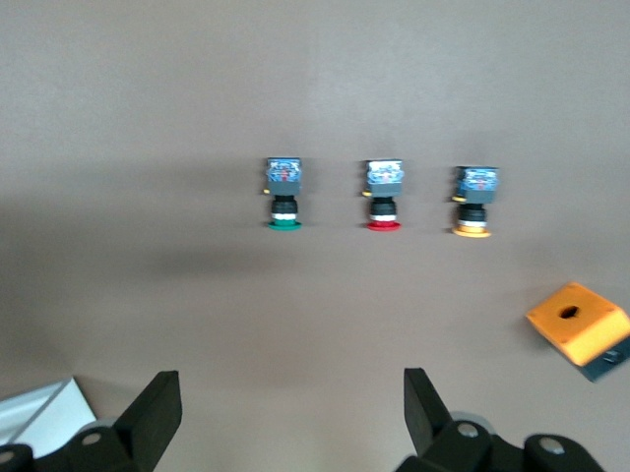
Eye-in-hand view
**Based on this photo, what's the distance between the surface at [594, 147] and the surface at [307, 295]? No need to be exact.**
roughly 37 cm

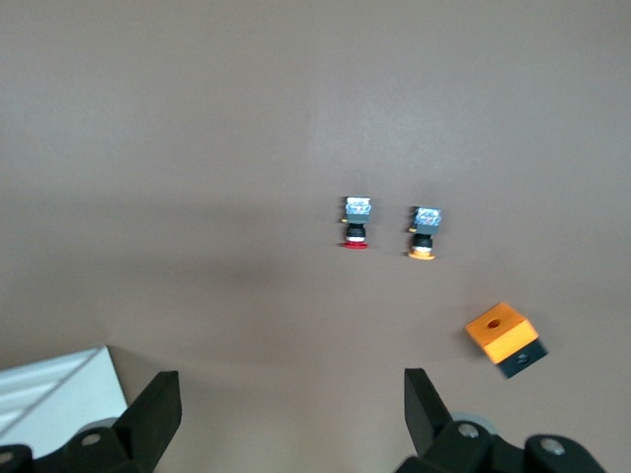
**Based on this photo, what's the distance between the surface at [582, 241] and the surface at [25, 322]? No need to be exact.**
roughly 90 cm

